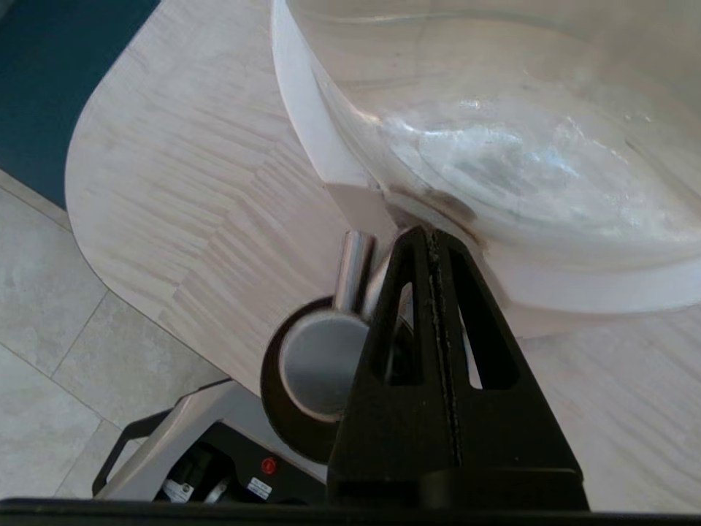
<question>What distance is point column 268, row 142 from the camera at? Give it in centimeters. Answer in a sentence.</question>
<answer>Point column 268, row 142 appears at a camera distance of 41.2 centimeters.</answer>
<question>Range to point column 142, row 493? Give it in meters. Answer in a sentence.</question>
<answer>The camera is separated from point column 142, row 493 by 0.867 meters.</answer>
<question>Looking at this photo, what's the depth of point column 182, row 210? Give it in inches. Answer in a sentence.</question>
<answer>In this image, the depth of point column 182, row 210 is roughly 16.4 inches.</answer>
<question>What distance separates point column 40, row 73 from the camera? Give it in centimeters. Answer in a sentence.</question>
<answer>The range from the camera to point column 40, row 73 is 93.4 centimeters.</answer>
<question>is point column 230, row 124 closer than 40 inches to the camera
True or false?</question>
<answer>true</answer>
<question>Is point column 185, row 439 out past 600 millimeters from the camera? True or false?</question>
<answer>true</answer>
